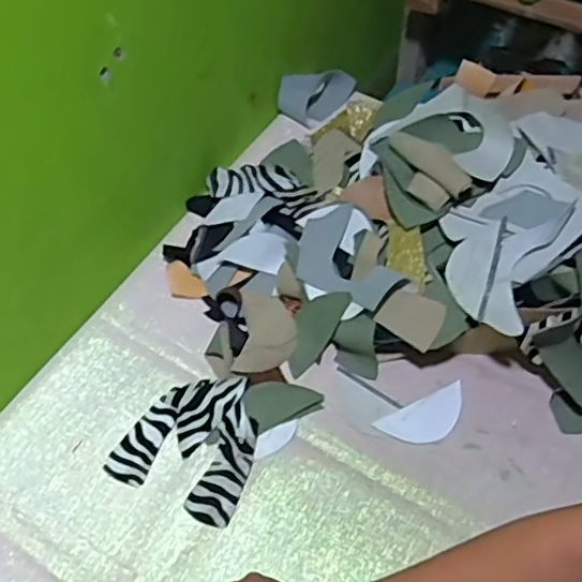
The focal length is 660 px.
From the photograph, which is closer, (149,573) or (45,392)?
(149,573)

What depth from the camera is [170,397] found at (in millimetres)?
757

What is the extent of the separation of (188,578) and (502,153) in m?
0.576

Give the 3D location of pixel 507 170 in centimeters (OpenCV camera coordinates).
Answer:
(24.3, -13.3, 78.0)

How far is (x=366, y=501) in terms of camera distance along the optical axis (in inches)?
27.05

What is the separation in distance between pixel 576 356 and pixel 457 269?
15.3cm

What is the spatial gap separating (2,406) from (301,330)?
365 mm

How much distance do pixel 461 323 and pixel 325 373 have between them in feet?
0.529

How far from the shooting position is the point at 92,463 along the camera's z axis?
2.339 feet

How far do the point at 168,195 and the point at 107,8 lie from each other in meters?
0.272

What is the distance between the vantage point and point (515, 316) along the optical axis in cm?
68.7

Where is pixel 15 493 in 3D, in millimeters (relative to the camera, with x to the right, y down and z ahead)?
(-303, 223, 697)

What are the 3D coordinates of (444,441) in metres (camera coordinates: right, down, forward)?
(0.166, 0.166, 0.723)

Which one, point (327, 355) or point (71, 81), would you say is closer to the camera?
point (71, 81)

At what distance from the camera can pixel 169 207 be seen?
0.901 metres

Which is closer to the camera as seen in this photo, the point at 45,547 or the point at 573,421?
the point at 45,547

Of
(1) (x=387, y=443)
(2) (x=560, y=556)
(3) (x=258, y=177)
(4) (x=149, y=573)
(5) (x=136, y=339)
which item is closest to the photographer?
(2) (x=560, y=556)

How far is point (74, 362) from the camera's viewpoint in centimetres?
79.0

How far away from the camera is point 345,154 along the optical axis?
2.978ft

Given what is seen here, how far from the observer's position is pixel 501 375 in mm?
765

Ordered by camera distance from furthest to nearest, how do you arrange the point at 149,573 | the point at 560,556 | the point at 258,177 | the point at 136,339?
the point at 258,177 → the point at 136,339 → the point at 149,573 → the point at 560,556

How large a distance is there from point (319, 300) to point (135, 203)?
0.853 feet

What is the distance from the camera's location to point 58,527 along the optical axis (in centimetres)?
67.4
